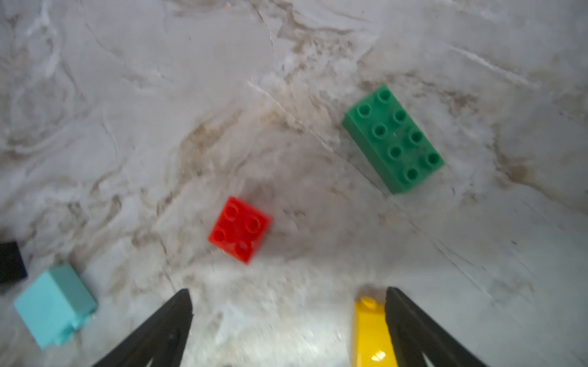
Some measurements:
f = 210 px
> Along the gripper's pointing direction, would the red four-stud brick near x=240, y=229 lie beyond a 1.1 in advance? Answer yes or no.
yes
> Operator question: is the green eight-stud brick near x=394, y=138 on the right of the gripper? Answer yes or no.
yes
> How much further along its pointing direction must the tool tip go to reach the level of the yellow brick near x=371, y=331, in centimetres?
Estimated 1.3 cm.
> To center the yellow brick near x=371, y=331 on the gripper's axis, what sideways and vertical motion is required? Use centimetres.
Aligning the claw with the yellow brick near x=371, y=331 in the end effector's frame takes 4.9 cm right and 4.5 cm down.
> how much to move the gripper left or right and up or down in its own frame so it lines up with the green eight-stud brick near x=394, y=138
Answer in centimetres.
The gripper should go 6.7 cm right and 5.2 cm up.
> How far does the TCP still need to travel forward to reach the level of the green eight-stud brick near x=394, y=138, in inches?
Roughly 2.8 in ahead of the tips.
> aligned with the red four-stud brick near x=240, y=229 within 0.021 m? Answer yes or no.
no
